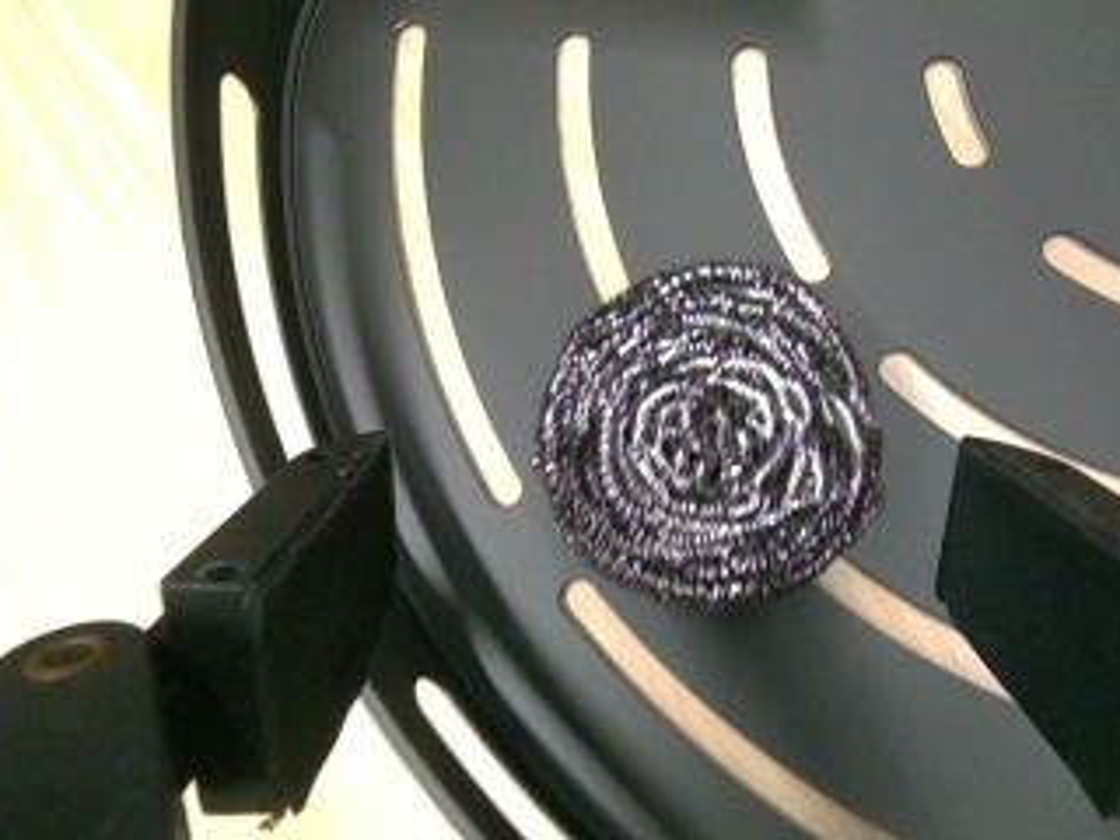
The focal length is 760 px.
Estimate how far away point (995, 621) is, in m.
0.086
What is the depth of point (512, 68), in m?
0.175
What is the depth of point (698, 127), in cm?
16.7
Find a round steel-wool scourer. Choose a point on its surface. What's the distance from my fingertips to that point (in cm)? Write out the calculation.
Where the fingertips would meet: pixel (653, 478), depth ≈ 11.2 cm
Round steel-wool scourer: pixel (712, 439), depth ≈ 11.8 cm
Forward = object depth - fingertip depth = 11.8 - 11.2 = 0.6 cm
Right of the fingertips ≈ 1.0 cm
Down from the fingertips ≈ -0.6 cm
Total distance = sqrt(forward^2 + right^2 + down^2) = sqrt(0.6^2 + 1.0^2 + (-0.6)^2) = 1.3 cm
